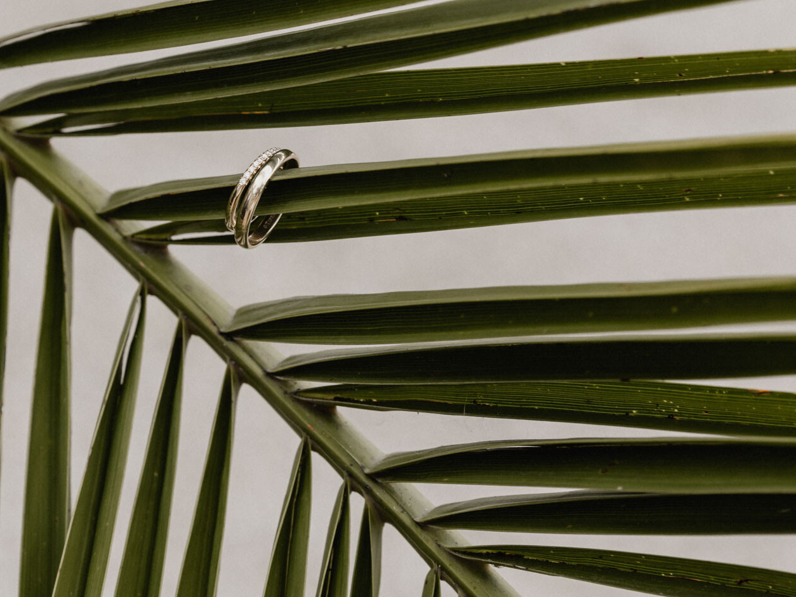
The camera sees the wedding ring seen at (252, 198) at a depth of 194 mm.
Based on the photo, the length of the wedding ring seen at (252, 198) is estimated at 20 mm.
